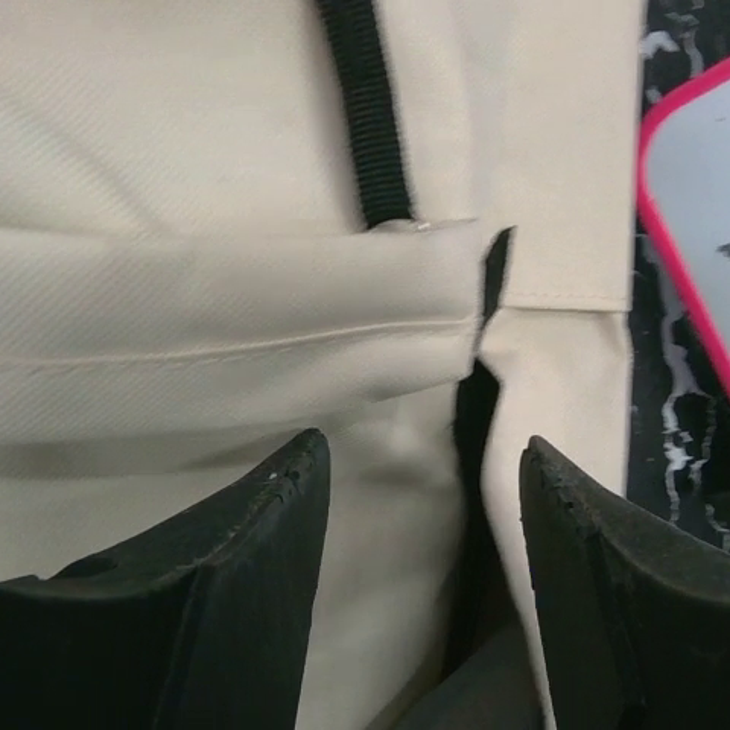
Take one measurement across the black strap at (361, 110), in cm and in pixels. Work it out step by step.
Real span ~ 1.2 cm
Endpoints: (343, 114), (394, 103)
Span in the image = sqrt((394 - 343)**2 + (114 - 103)**2) = 52 px
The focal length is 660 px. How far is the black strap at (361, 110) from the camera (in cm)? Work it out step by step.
Distance = focal length * real span / span in the image = 660 * 1.2 / 52 = 15.2 cm
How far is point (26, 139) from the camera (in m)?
0.10
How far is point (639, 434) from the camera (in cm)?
24.5
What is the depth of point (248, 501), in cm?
10.2
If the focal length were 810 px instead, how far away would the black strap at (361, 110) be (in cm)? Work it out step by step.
Distance = focal length * real span / span in the image = 810 * 1.2 / 52 = 18.7 cm
